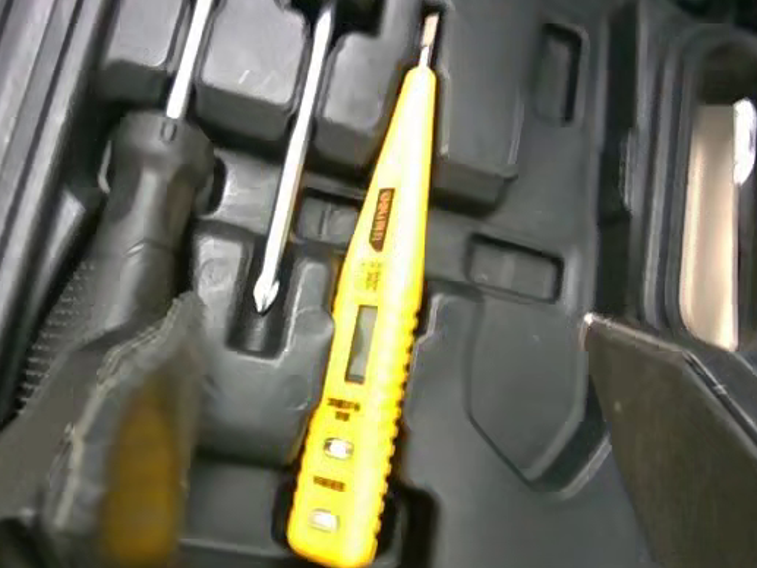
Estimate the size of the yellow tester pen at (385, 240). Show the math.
Actual size ≈ 12.8 cm
Edge pixels: (326, 566), (427, 17)
Apparent size = √((427 - 326)² + (566 - 17)²) = 558 px
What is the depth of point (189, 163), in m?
0.115
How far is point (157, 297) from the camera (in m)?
0.107
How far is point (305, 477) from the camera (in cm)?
11.7
